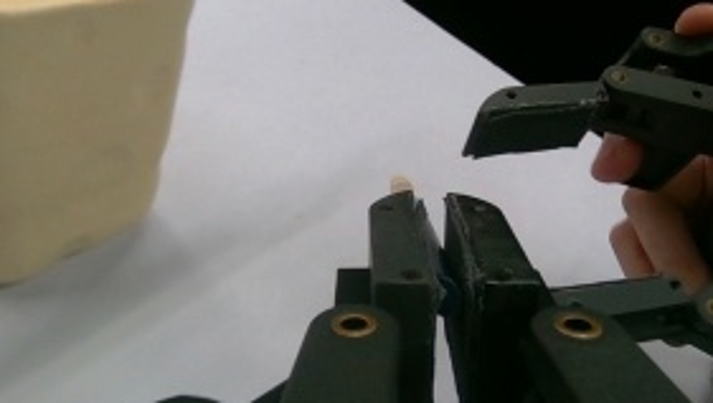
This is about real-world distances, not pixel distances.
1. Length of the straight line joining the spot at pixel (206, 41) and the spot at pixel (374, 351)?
0.333 metres
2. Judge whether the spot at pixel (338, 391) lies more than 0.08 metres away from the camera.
no
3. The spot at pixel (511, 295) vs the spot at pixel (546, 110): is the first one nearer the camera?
yes
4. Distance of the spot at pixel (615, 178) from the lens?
0.190 metres
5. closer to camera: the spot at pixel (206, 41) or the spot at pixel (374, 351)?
the spot at pixel (374, 351)
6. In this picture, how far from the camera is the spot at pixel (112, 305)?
0.209 metres
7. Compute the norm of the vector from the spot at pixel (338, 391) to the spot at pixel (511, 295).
0.032 metres
